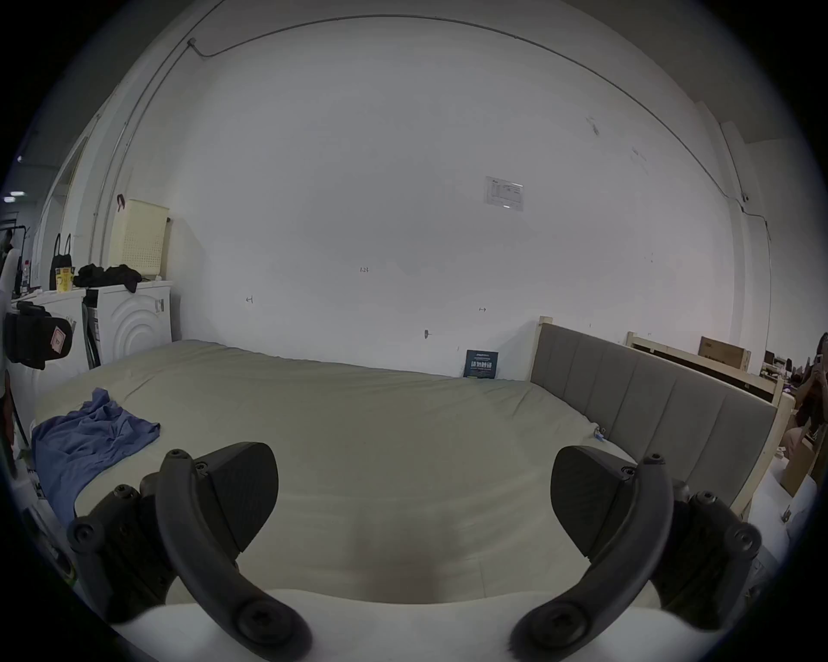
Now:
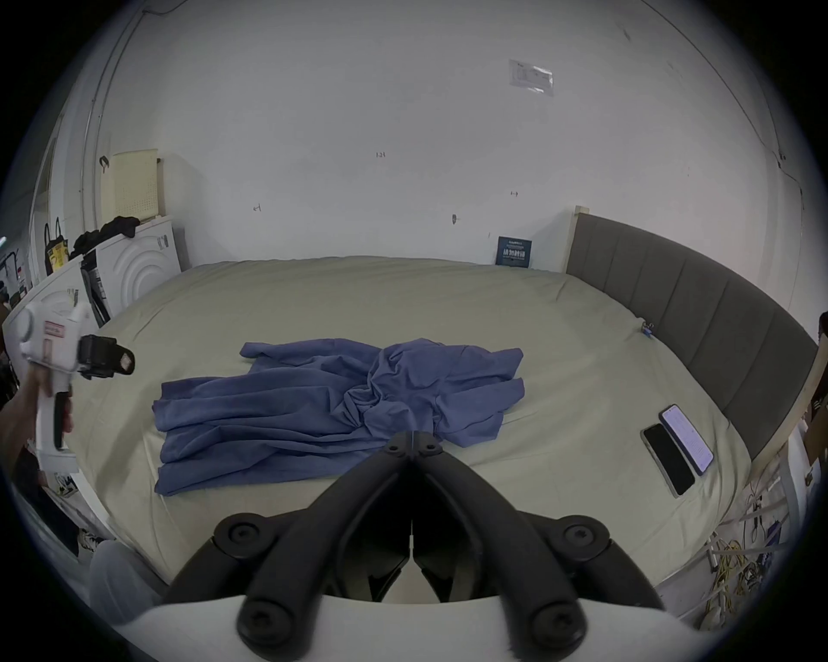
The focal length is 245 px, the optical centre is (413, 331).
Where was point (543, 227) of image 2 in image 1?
[509, 339]
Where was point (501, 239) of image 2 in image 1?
[469, 352]
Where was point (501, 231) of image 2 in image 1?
[469, 345]
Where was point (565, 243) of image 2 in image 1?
[529, 353]
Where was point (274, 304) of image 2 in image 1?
[258, 406]
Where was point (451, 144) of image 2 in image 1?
[427, 265]
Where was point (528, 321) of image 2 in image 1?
[481, 441]
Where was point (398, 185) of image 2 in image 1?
[377, 301]
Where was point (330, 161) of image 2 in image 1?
[319, 269]
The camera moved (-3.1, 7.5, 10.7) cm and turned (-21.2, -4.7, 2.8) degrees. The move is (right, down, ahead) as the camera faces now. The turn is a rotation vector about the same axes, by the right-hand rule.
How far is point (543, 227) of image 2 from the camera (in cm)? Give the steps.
In image 1: (509, 339)
Lens distortion: too large to triangulate
Depth ~ 94.5 cm
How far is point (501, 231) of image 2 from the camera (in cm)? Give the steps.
In image 1: (469, 345)
Lens distortion: too large to triangulate
Depth ~ 98.8 cm
